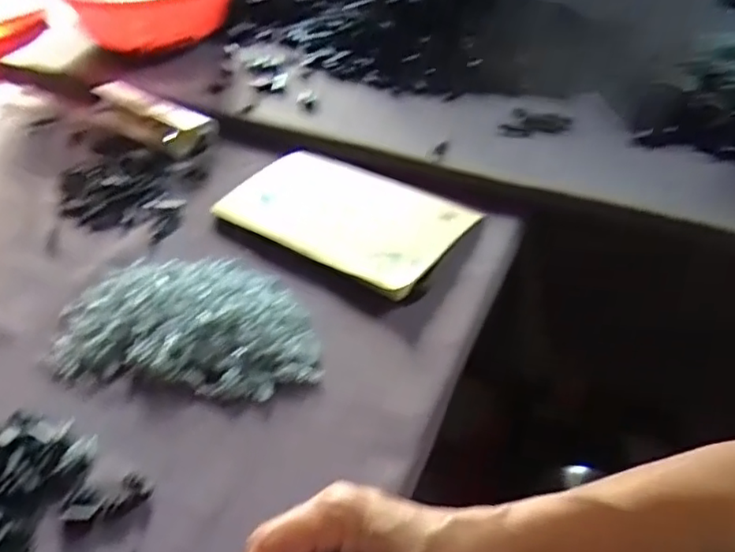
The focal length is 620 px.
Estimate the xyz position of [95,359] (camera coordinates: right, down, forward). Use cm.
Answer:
(-19.8, 6.1, 44.3)

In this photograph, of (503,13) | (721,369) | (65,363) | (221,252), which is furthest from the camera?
(503,13)

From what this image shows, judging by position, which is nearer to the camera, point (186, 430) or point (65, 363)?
point (186, 430)

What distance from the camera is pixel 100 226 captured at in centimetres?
57.8

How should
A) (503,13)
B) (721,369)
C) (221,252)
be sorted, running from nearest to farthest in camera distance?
(221,252) < (721,369) < (503,13)

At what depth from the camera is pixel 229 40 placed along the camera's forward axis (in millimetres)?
839

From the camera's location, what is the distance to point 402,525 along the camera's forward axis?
0.300 meters

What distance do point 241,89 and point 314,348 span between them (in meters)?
0.426

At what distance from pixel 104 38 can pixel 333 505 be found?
2.467 feet

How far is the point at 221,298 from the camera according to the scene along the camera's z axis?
1.547ft

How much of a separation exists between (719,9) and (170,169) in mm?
827

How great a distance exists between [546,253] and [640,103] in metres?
0.182

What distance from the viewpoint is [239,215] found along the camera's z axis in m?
0.572

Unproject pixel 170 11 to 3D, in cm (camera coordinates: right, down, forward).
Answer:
(-24.7, -33.1, 78.3)

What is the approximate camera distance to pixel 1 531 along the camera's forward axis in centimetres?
34.4

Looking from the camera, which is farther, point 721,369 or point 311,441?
point 721,369

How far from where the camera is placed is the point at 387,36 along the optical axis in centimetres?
77.2

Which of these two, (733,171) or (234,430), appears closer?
(234,430)

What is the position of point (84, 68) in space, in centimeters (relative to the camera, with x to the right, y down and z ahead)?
(-35.3, -25.9, 77.2)

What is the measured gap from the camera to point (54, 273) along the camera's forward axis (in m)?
0.525

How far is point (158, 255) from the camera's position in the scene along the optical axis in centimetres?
53.6

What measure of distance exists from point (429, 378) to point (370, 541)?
17.6cm

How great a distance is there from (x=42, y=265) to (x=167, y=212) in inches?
4.75
